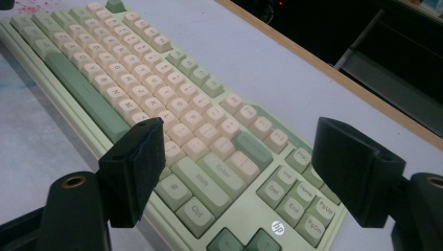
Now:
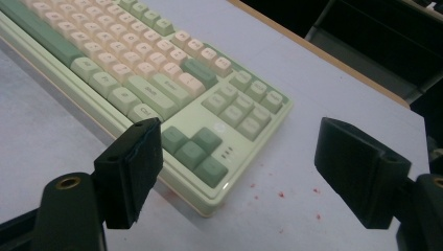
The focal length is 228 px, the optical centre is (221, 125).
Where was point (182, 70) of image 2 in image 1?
[234, 148]
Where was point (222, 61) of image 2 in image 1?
[278, 134]
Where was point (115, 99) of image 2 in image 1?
[164, 194]
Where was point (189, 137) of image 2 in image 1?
[244, 244]
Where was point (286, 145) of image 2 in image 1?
[346, 236]
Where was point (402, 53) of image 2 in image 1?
out of view
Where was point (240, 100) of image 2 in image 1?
[301, 191]
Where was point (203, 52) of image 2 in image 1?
[257, 122]
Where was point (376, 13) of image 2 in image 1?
[423, 37]
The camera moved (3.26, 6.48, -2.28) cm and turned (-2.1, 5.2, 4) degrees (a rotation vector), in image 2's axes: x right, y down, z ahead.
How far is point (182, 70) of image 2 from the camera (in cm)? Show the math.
In image 1: (234, 148)
Lens distortion: small
Without the rotation = (234, 148) rotated by (2.1, -5.2, -4) degrees = (215, 139)
Disparity in y = 139 - 70 = 69 px
Pixels from centre = 139 - 125 = 14 px
Depth = (focal length · move down - pixels from centre · move ahead) / disparity = (228 · 6.48 - 14 · (-2.28)) / 69 = (1477.44 - (-31.92)) / 69 = 1509.36 / 69 = 21.9 cm
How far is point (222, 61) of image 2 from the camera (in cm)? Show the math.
In image 1: (278, 134)
Lens distortion: small
Without the rotation = (278, 134) rotated by (2.1, -5.2, -4) degrees = (257, 122)
Disparity in y = 122 - 61 = 61 px
Pixels from centre = 122 - 125 = -3 px
Depth = (focal length · move down - pixels from centre · move ahead) / disparity = (228 · 6.48 - (-3) · (-2.28)) / 61 = (1477.44 - 6.84) / 61 = 1470.6 / 61 = 24.1 cm
